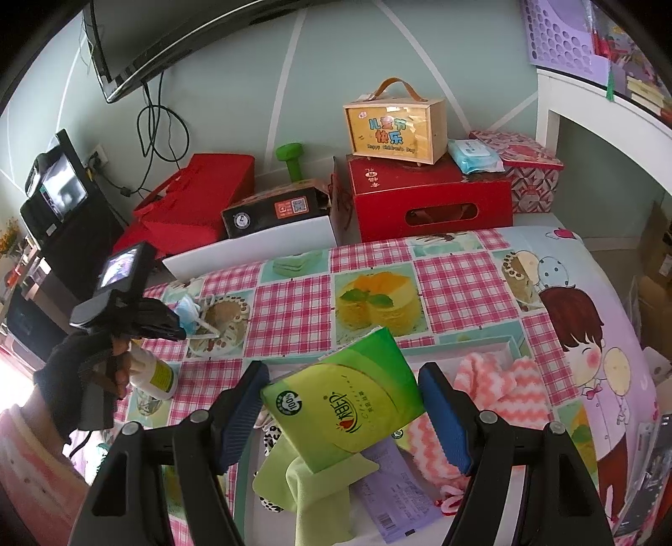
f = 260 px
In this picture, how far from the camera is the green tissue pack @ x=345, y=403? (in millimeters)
102 mm.
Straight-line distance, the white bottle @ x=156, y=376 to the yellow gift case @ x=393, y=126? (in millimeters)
608 mm.
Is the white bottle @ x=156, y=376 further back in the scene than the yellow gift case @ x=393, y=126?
No.
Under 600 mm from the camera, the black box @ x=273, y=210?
Yes.
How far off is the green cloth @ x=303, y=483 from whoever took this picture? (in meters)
0.148 m.
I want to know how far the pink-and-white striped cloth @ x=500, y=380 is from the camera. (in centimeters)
19.0 cm.
